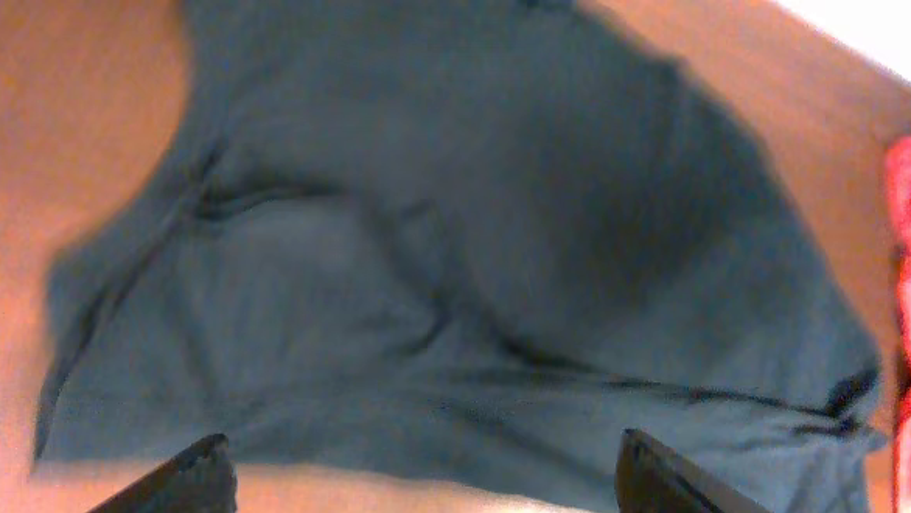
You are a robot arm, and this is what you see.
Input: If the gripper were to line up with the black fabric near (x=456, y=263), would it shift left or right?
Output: right
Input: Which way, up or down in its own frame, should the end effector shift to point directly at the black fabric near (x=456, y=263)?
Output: down
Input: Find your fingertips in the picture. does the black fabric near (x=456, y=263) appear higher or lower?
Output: higher
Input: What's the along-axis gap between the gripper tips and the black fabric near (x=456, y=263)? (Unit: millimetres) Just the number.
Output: 256
